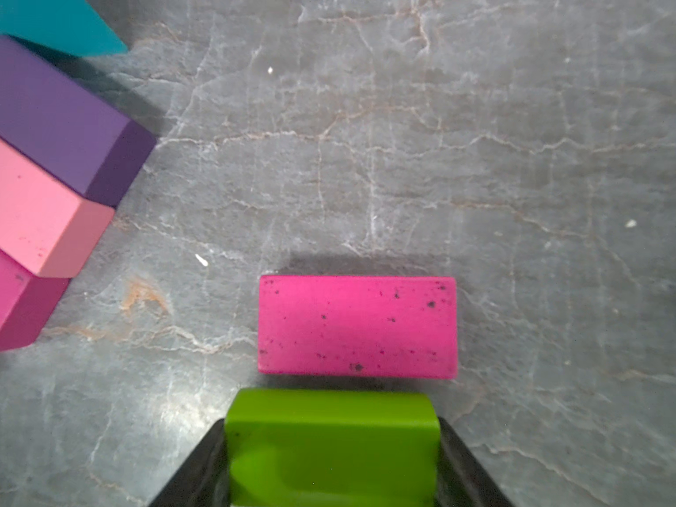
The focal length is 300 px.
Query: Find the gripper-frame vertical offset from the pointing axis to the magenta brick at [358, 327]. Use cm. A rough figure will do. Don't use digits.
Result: Up three centimetres.
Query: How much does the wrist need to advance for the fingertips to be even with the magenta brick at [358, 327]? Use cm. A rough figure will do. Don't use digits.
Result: One centimetre.
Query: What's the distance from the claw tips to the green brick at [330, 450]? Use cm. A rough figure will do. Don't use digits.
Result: One centimetre.
